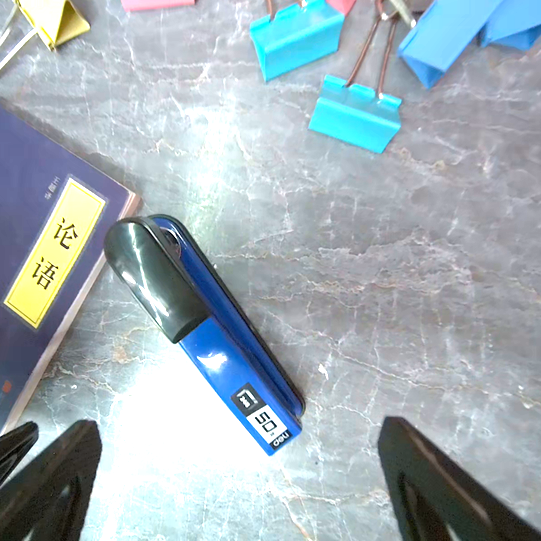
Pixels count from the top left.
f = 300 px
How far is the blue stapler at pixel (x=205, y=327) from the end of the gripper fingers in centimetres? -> 7
